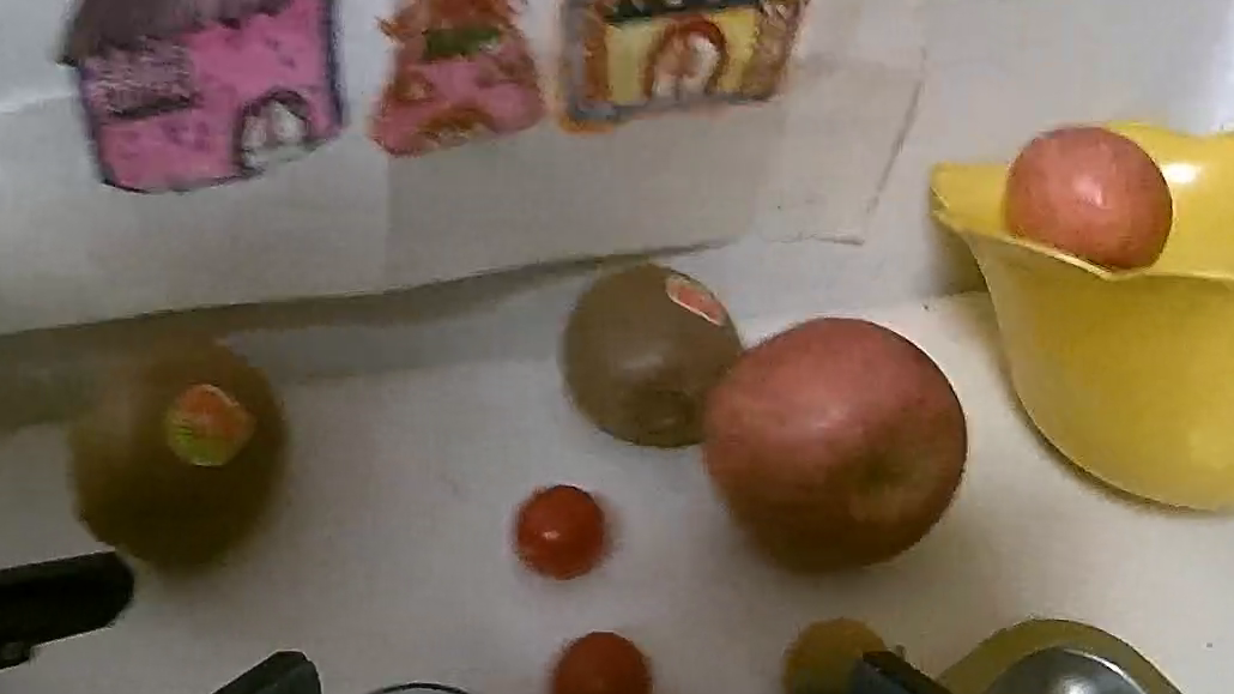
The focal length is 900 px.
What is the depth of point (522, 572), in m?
0.24
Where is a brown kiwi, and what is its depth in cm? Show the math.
Pixel: (645, 343)
Edges: (610, 433), (683, 275)
Span in the image = √((683 - 610)² + (433 - 275)²) = 174 px
Real span ≈ 5.3 cm
Distance from the camera = focal length · real span / span in the image = 900 · 5.3 / 174 = 27.4 cm
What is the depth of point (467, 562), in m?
0.24
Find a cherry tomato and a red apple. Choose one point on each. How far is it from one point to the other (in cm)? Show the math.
Cherry tomato: at (558, 527), depth ≈ 23.3 cm
Red apple: at (838, 435), depth ≈ 21.4 cm
Offset across the image ≈ 7.3 cm
Depth offset = 23.3 - 21.4 = 1.9 cm
Total distance = √(offset across the image² + depth offset²) = √(7.3² + 1.9²) = 7.5 cm
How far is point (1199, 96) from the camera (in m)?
0.35
